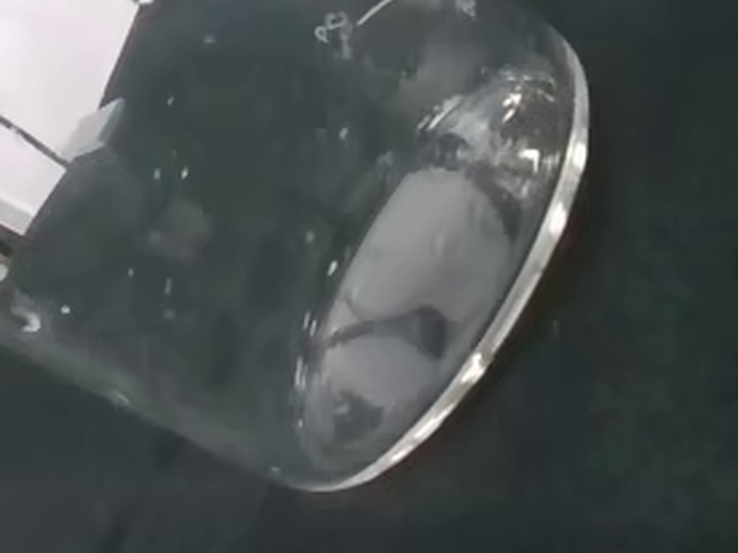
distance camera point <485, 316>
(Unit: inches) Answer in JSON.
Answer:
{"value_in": 7.0}
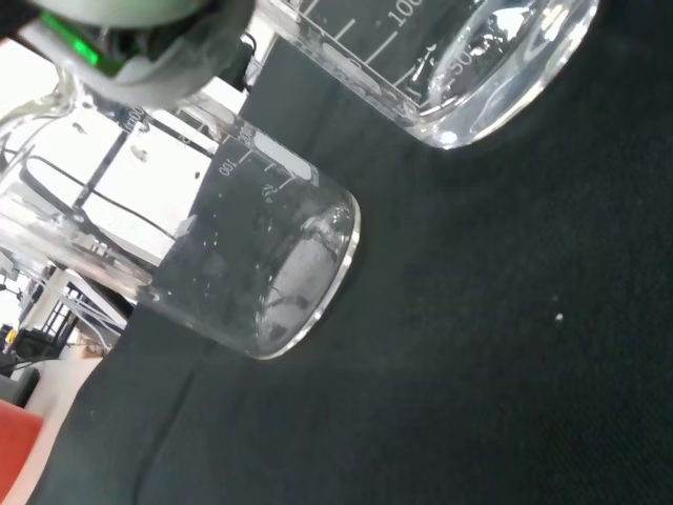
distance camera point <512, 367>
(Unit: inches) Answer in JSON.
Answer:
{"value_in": 4.5}
